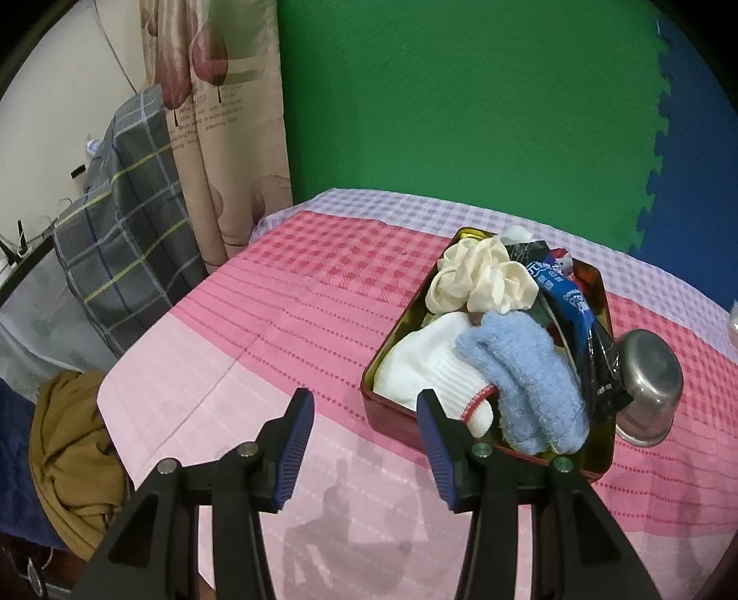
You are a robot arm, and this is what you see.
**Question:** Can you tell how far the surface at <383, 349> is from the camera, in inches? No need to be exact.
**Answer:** The camera is 8 inches from the surface at <383, 349>.

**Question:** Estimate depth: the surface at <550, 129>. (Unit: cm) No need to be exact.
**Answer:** 30 centimeters or so.

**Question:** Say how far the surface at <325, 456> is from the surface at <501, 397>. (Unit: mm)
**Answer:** approx 127 millimeters

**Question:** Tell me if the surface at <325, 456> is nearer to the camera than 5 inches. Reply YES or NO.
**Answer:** NO

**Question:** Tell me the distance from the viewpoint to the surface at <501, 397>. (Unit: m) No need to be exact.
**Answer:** It's 0.16 meters away.

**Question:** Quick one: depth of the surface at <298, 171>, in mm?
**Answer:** It's about 638 millimeters away.

